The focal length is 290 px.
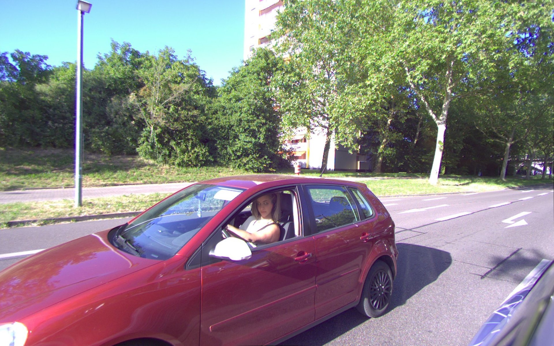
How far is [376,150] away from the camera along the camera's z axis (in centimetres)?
4107

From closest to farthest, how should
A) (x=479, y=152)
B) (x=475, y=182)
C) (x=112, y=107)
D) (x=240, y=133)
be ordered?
(x=112, y=107) < (x=240, y=133) < (x=475, y=182) < (x=479, y=152)

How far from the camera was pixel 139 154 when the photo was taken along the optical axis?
63.0 ft

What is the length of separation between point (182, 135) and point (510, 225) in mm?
18658

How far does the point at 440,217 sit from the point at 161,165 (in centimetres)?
1603

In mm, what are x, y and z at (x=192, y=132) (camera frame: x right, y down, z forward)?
(-5841, -2561, 20561)

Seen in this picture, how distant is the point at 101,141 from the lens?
1821cm

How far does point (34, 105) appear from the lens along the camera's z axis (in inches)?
682

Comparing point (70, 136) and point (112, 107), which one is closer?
point (70, 136)

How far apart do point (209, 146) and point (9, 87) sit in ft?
39.7

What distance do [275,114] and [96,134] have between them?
15849 millimetres

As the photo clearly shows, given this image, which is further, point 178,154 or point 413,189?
point 178,154

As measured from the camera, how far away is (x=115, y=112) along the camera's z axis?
63.8 feet

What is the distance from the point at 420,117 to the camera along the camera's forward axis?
4234 centimetres

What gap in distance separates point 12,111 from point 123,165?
6.43m

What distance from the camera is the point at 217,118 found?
22.3 metres

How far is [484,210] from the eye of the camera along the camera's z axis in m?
11.3

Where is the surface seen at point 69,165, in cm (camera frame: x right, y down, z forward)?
(-1161, -24, 1631)

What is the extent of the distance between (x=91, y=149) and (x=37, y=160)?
9.47 ft

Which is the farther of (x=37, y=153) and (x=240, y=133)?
(x=240, y=133)

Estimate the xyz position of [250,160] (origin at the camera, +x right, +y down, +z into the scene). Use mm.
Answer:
(-1788, -715, 22531)

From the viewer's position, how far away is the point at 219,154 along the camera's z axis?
71.9ft

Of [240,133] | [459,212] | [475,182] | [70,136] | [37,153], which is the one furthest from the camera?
[475,182]
